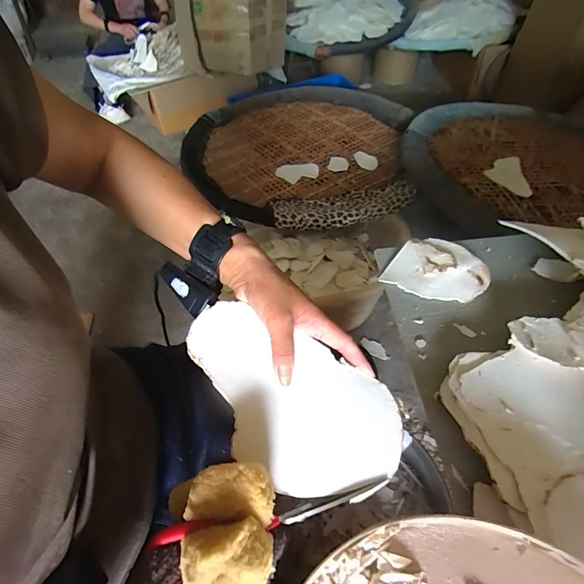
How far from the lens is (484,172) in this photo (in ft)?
3.48

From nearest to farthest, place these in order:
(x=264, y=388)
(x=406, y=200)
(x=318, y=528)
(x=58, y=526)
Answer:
(x=58, y=526), (x=264, y=388), (x=318, y=528), (x=406, y=200)

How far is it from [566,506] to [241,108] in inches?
61.20

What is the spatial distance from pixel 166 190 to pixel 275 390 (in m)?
0.22

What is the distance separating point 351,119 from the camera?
138.9cm

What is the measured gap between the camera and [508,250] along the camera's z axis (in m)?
0.52

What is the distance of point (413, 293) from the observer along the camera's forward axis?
48.2cm

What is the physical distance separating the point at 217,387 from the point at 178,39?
2.04 metres

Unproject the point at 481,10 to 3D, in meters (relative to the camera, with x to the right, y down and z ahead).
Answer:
(1.049, -1.567, 1.944)

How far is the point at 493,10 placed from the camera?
194.2 centimetres

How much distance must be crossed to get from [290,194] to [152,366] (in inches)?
30.92

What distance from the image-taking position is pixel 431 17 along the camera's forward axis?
1.92 m

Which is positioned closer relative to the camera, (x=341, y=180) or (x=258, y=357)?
(x=258, y=357)

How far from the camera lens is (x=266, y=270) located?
0.32 m

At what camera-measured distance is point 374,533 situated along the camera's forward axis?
0.30 metres

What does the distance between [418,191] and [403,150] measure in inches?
6.43

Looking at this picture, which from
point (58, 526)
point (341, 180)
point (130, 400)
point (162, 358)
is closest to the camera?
point (58, 526)

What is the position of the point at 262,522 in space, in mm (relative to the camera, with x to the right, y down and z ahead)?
(-20, 158, 235)

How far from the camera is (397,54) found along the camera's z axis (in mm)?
2221

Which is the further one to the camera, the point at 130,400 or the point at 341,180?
the point at 341,180

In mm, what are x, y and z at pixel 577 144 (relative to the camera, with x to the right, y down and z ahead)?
(946, -490, 1174)

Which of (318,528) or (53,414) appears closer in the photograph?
(53,414)

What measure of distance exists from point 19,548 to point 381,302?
109.8 cm
